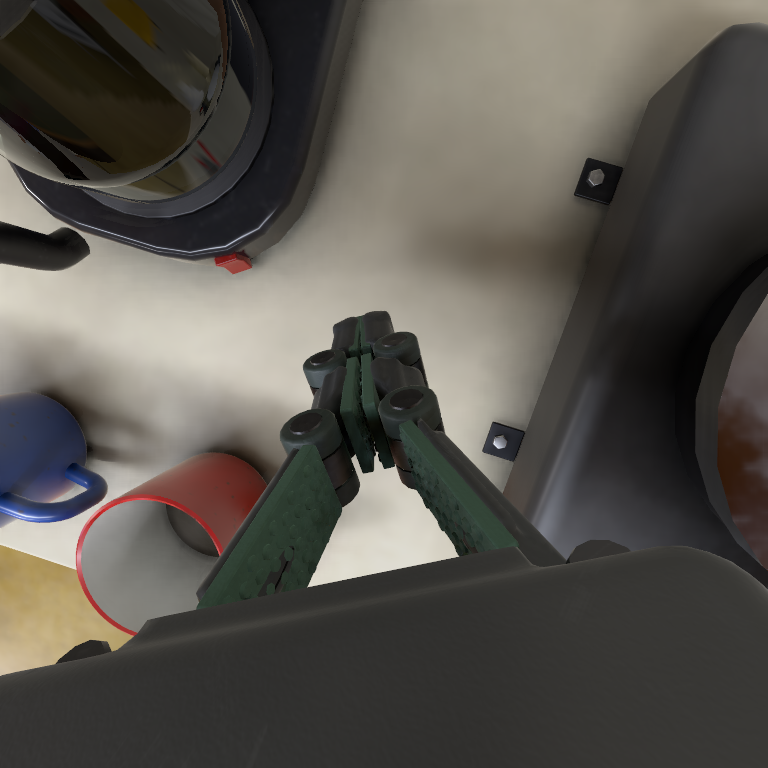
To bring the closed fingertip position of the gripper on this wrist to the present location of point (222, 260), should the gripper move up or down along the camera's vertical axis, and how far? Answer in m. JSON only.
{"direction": "up", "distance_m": 0.062}

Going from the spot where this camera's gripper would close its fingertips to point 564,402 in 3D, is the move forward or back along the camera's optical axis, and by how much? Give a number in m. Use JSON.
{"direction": "forward", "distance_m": 0.047}

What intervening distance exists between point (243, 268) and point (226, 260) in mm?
18

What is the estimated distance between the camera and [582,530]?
8.32 inches

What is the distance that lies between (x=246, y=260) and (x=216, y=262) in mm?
19

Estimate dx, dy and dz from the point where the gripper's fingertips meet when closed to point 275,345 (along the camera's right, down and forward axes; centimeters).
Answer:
(-6.6, -1.5, 11.0)

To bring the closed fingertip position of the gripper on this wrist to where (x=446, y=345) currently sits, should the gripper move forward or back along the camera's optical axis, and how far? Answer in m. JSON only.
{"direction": "forward", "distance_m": 0.102}

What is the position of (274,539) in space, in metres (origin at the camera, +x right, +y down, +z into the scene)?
(-0.023, 0.033, 0.088)

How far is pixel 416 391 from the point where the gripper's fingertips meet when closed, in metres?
0.061

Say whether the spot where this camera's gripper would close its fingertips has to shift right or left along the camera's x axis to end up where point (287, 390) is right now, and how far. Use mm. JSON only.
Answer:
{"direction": "left", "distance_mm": 59}

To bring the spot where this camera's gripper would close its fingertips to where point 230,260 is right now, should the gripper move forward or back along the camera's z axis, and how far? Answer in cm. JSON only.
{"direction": "forward", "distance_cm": 7.5}

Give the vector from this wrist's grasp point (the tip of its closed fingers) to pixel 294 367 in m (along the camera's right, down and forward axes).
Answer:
(-0.054, 0.000, 0.111)

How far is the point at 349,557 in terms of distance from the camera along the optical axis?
0.981 feet

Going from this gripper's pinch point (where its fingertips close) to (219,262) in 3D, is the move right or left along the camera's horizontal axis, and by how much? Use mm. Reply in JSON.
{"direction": "left", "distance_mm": 90}

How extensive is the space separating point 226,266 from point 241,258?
12 mm

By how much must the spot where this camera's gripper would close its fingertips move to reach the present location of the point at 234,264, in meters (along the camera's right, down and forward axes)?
(-0.085, -0.062, 0.086)

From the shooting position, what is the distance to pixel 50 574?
136.4cm

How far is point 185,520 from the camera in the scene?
0.976 ft

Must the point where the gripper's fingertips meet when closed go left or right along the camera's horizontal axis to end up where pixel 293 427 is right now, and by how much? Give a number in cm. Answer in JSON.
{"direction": "left", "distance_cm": 1.8}

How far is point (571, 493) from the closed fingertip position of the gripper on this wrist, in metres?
0.126
